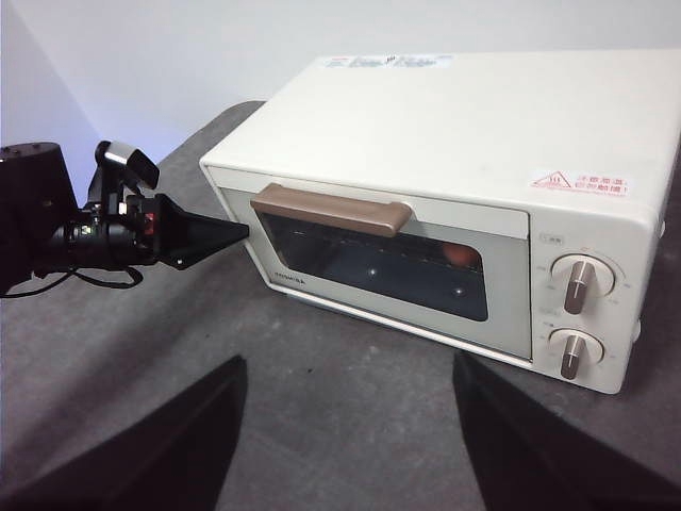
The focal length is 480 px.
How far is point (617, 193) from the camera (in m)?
0.27
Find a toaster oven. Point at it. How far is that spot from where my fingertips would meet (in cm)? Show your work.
Where the fingertips would meet: at (352, 369), depth ≈ 12.3 cm
Toaster oven: at (466, 201), depth ≈ 30.7 cm
Forward = object depth - fingertip depth = 30.7 - 12.3 = 18.4 cm
Right of the fingertips ≈ 7.4 cm
Down from the fingertips ≈ -6.3 cm
Distance = √(forward² + right² + down²) = √(18.4² + 7.4² + (-6.3)²) = 20.8 cm
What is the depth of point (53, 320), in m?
0.65
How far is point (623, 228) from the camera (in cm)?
26.2
